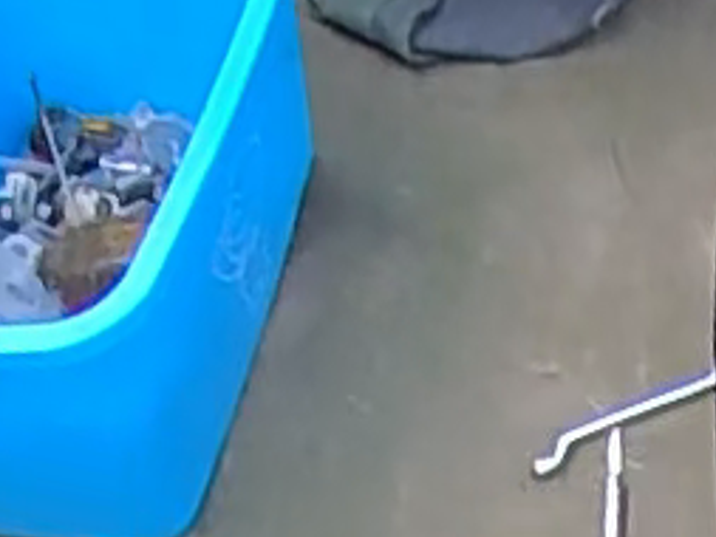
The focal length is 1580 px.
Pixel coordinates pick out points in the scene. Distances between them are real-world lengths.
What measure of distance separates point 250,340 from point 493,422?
0.471 ft

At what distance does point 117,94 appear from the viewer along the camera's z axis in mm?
1055

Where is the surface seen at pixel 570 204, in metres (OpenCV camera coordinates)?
(0.130, -0.039, 0.982)

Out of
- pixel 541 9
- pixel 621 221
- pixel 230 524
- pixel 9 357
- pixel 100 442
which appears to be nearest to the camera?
pixel 9 357

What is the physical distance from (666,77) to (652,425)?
0.275 m

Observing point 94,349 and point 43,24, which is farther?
point 43,24

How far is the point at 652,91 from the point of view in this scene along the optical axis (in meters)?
1.028

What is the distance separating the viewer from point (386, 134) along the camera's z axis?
106.0cm

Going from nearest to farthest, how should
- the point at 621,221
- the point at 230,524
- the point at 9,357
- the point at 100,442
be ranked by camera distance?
the point at 9,357
the point at 100,442
the point at 230,524
the point at 621,221

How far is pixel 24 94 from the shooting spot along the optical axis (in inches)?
40.90

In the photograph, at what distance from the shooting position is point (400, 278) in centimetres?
97.5

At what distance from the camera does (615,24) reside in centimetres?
107.9

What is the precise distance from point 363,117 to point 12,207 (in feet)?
0.798

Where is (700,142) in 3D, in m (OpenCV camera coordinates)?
(0.207, -0.077, 0.976)

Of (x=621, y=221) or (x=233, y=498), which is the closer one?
(x=233, y=498)

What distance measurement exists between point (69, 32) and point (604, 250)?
369 mm

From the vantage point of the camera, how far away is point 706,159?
0.966 meters

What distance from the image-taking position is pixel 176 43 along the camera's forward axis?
1.025 m

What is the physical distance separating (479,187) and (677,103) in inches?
5.34

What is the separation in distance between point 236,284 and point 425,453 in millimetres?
139

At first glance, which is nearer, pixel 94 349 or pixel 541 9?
pixel 94 349

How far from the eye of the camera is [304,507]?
2.826ft

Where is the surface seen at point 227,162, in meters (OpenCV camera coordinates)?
(-0.072, -0.058, 0.867)
